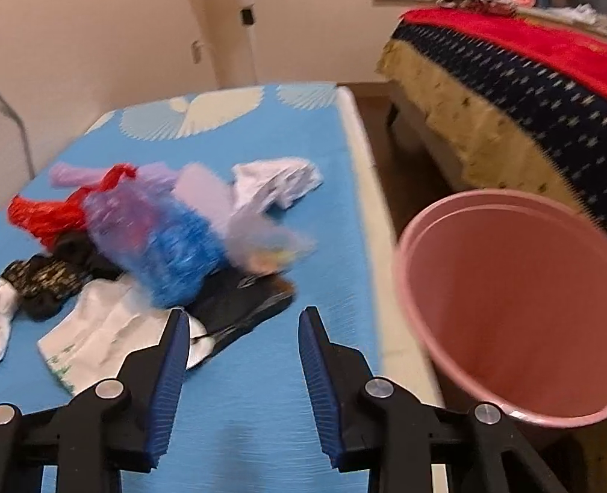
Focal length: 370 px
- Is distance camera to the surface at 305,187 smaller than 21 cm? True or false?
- False.
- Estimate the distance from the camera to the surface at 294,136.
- ~45.7 cm.
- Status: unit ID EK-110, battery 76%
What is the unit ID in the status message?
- The unit ID is EK-110.
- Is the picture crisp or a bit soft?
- A bit soft and blurry.
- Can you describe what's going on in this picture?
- A two-fingered black gripper reaches over a blue-covered table holding a pile of crumpled plastic bags and cloths, with an open pink bin to the right and a surface draped in patterned fabric behind it.
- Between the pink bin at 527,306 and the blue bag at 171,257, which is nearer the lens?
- The blue bag.
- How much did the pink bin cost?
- I can't tell the bin's price from the photo.
